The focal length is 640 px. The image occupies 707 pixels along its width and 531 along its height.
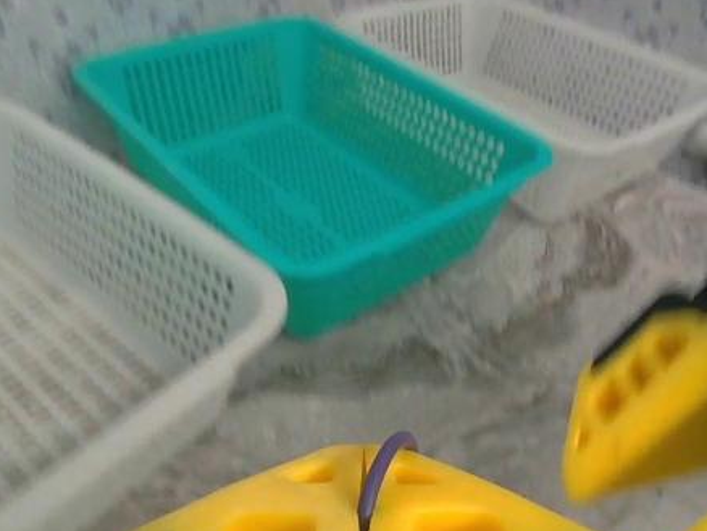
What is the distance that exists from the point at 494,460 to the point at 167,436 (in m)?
0.199

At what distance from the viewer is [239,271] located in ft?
1.184

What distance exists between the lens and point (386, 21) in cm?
71.3

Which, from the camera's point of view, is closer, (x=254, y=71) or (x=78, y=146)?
(x=78, y=146)

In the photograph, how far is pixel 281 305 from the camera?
34.1 cm

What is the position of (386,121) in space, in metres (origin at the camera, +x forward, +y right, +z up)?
(0.609, 0.032, 0.139)

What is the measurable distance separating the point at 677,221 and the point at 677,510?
32.1cm

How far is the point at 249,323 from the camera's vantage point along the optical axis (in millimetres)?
360

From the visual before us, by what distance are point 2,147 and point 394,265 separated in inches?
12.50

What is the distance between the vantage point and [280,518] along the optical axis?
0.238 ft

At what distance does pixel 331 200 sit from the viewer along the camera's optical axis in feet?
1.936

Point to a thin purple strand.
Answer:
(388, 454)

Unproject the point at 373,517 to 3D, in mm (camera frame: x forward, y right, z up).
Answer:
(71, 2, -28)

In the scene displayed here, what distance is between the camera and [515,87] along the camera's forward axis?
786mm

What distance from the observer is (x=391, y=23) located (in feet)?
2.361

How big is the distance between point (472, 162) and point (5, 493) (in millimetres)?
413

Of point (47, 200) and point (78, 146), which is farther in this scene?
point (47, 200)
